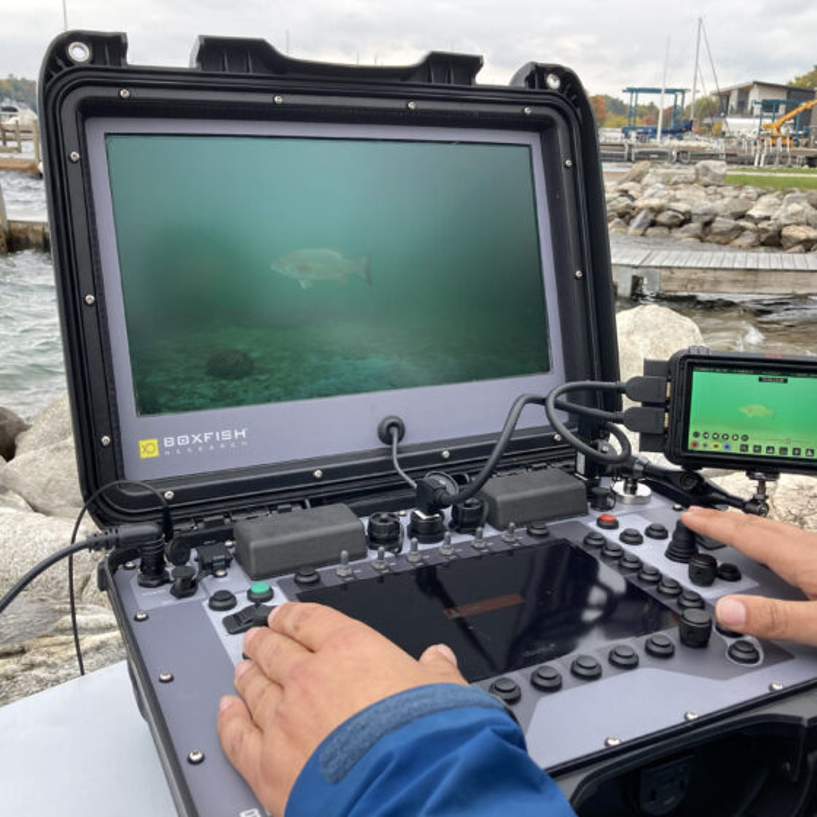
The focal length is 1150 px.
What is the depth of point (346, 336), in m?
0.967
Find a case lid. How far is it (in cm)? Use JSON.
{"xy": [315, 267], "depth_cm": 95.6}
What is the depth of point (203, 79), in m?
0.881
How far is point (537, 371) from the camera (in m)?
1.037
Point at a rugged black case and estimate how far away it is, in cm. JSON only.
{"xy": [307, 101], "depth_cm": 91.9}
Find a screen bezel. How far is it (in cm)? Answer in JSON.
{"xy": [310, 415], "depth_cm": 95.7}
